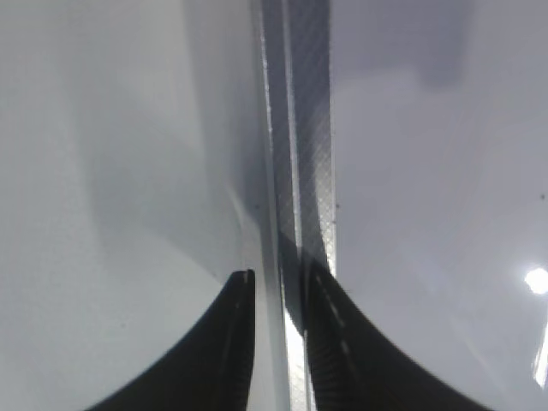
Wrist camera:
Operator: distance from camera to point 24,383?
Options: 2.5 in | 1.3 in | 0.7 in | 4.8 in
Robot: 4.8 in
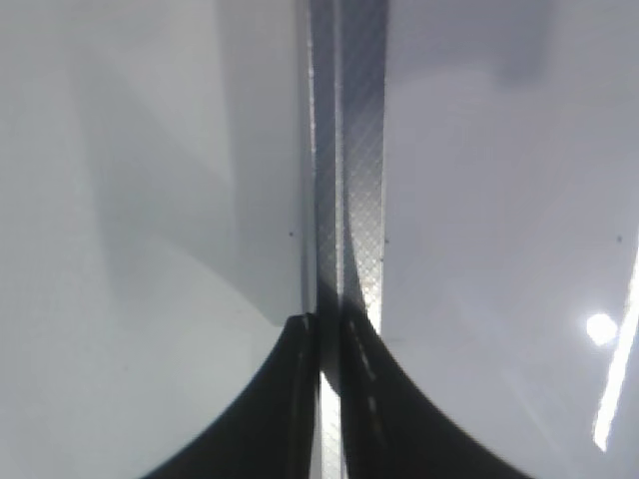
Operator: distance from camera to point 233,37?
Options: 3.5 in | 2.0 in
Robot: 3.5 in
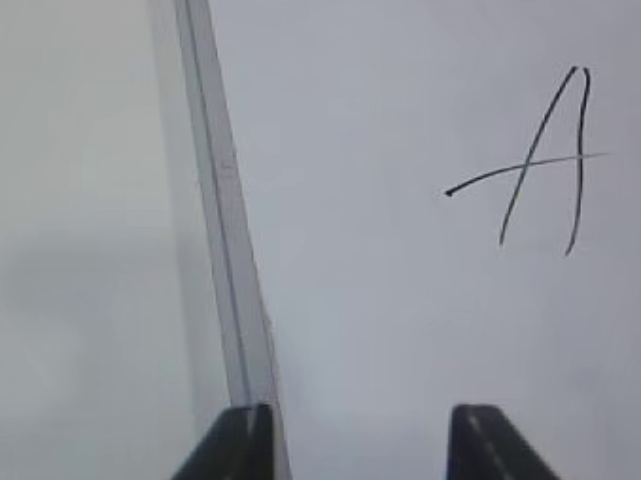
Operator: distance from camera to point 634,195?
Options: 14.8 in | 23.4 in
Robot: 14.8 in
